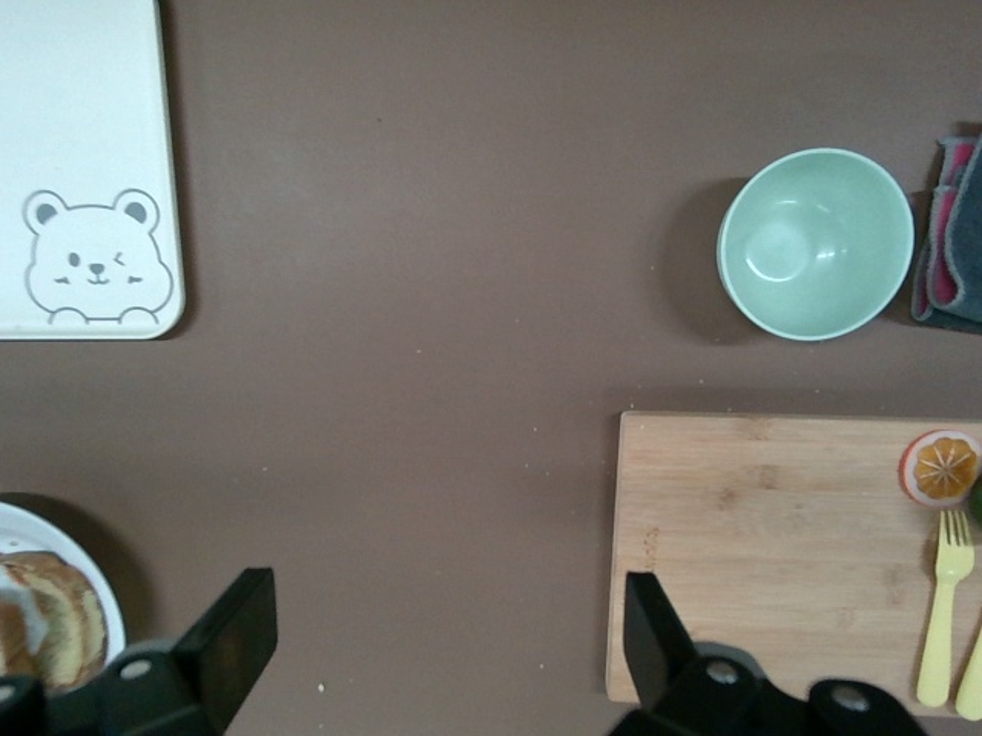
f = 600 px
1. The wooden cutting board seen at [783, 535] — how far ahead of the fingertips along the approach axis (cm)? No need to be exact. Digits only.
27
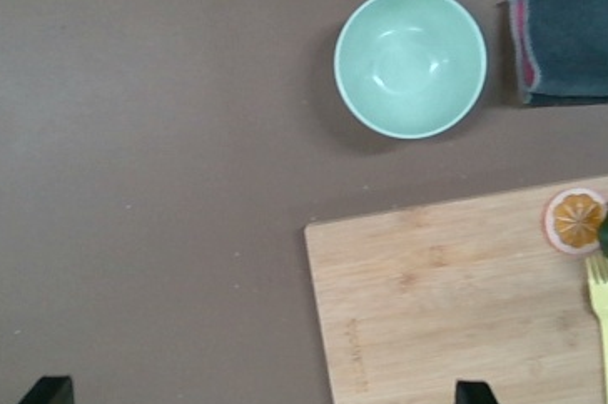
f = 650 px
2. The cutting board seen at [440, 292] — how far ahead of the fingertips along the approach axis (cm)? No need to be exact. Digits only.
39
